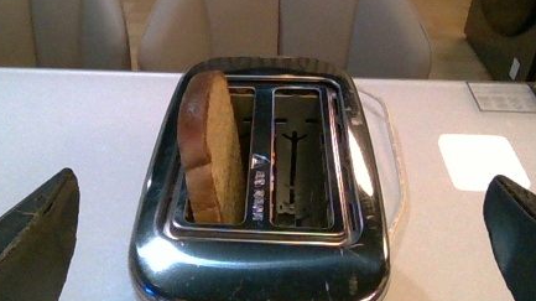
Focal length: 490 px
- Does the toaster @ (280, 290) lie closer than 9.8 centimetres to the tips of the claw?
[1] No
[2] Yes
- [1]
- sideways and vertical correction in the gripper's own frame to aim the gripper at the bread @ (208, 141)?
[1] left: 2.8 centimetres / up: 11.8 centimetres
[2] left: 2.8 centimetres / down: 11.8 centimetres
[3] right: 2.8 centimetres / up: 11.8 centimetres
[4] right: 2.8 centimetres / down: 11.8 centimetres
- [2]
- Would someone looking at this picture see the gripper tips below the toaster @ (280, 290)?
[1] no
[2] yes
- [1]
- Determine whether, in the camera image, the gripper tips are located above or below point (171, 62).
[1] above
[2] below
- [2]
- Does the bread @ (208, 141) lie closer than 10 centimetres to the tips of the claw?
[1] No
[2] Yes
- [1]
